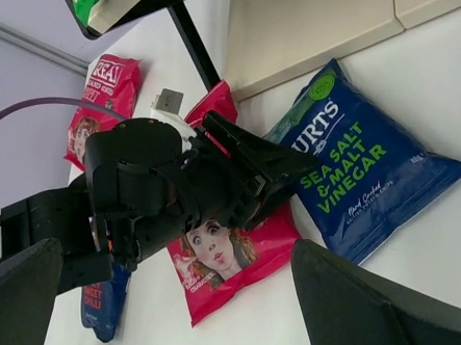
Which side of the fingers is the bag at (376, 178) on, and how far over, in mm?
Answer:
175 millimeters right
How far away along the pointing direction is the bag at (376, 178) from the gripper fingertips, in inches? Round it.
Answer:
6 inches
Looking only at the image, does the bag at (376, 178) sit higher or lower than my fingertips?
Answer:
higher
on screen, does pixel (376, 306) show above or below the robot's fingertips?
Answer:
below
